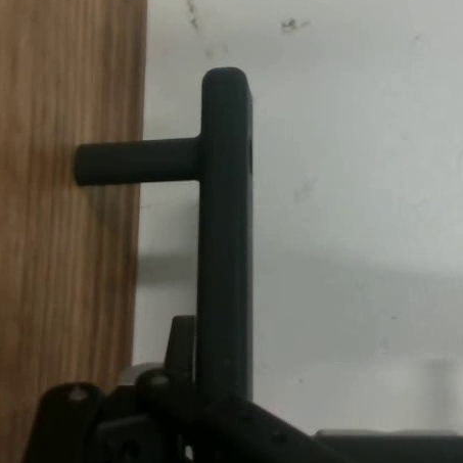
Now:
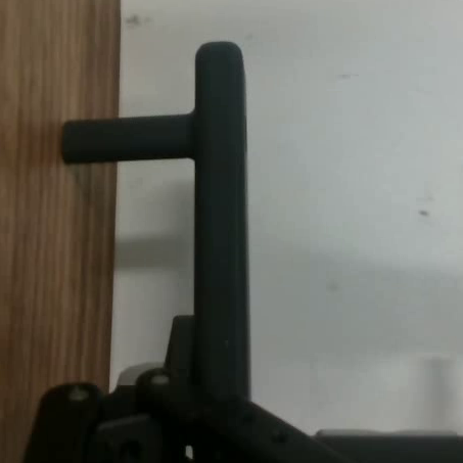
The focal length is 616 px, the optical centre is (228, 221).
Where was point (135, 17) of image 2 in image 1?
[294, 20]
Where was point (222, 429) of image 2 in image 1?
on the gripper
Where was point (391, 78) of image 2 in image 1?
out of view
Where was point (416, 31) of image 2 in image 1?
out of view
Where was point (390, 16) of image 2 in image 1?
out of view
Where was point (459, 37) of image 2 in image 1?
out of view
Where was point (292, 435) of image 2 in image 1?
on the gripper
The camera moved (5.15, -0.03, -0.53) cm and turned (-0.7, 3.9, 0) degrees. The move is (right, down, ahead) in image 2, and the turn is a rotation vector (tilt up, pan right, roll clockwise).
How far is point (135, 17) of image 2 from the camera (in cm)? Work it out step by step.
Match in image 1: (294, 20)
Lens distortion: small
With the camera's turn undone = (294, 20) rotated by (0.7, -3.9, 0) degrees = (252, 13)
Disparity in x = 252 - 135 = 117 px
Pixels from centre = 252 - 228 = 24 px
Depth = (focal length * move right - pixels from centre * move ahead) / disparity = (616 * 5.15 - 24 * (-0.53)) / 117 = (3172.4 - (-12.72)) / 117 = 3185.12 / 117 = 27.2 cm
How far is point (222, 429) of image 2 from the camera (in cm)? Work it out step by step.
Match in image 1: it moves with the camera, so can't triangulate
Estimated depth ≈ 10.7 cm
